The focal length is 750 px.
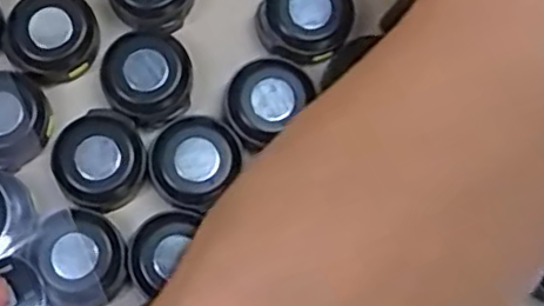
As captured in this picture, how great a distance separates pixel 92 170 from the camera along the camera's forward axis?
8.84 inches

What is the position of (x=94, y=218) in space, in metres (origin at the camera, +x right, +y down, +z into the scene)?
(-0.054, 0.020, 0.222)

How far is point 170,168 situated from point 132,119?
0.02m

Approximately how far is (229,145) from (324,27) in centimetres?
5.0

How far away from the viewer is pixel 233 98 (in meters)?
0.24

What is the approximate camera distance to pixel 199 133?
232mm

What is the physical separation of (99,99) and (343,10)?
8.5 centimetres

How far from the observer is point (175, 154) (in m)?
0.23

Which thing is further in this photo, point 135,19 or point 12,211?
point 135,19

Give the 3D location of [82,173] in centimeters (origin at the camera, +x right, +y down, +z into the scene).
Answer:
(-5.8, 0.6, 22.4)

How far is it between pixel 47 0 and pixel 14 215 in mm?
70

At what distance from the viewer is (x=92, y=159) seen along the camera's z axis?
0.23 meters

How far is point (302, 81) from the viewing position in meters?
0.24

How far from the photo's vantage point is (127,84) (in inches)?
9.12

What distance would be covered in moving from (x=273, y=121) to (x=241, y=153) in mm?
14

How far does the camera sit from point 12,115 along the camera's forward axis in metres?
0.23

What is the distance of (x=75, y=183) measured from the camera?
0.733ft

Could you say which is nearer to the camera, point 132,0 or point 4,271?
point 4,271

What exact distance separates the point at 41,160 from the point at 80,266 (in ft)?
0.13

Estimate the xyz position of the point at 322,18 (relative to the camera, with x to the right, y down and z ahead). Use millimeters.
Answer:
(16, -43, 244)
